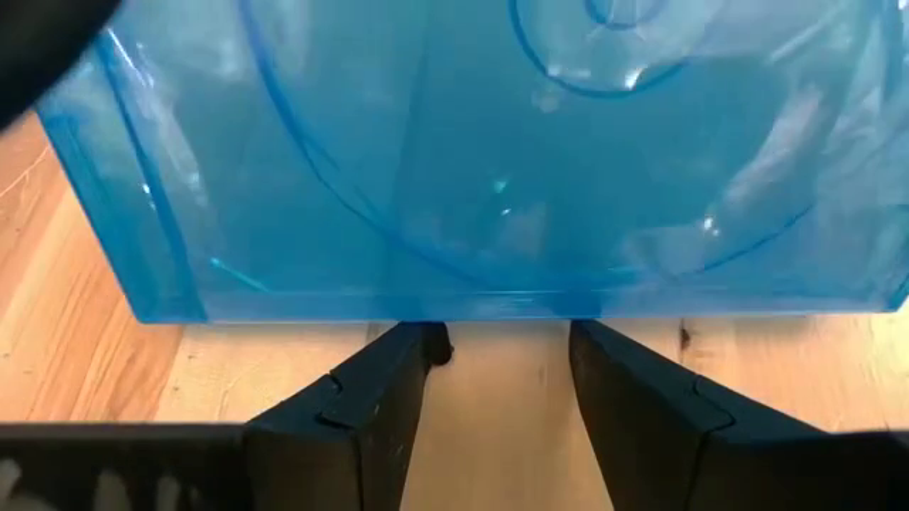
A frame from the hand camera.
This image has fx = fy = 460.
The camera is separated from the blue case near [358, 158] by 12 cm.
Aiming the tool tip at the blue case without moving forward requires 4 cm left and 4 cm up.
